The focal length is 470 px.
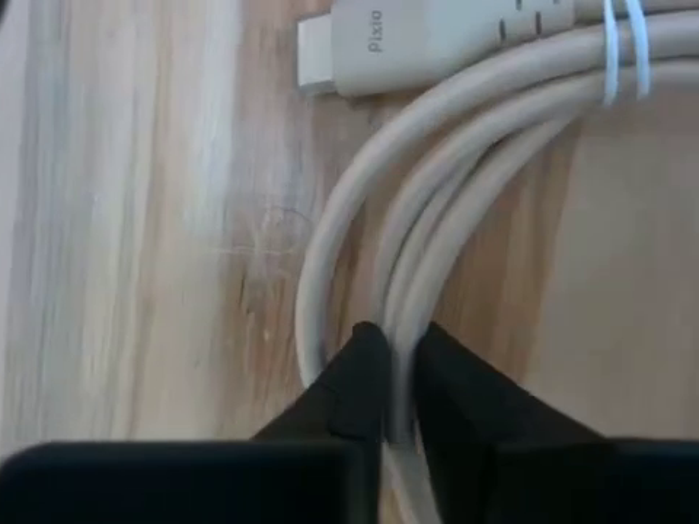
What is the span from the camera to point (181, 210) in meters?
0.10

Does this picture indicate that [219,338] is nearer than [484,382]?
No

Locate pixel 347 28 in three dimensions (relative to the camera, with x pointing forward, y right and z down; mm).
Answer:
(89, 0, -44)

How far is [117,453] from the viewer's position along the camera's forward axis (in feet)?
0.11

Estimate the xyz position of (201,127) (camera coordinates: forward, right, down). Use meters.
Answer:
(0.100, -0.031, -0.028)

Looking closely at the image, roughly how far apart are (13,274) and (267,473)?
0.10m

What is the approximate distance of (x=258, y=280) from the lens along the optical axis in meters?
0.10

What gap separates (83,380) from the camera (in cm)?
11.2

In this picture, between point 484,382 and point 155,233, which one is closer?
point 484,382

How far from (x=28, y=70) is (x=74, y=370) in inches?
2.66

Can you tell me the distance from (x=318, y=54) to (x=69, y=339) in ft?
0.28

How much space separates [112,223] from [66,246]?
0.042 ft

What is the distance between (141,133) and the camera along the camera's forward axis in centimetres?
10.1

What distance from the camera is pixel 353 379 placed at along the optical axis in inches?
2.97

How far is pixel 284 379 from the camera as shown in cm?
10.6

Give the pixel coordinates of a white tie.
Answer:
(612, 56)

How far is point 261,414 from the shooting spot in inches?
4.25
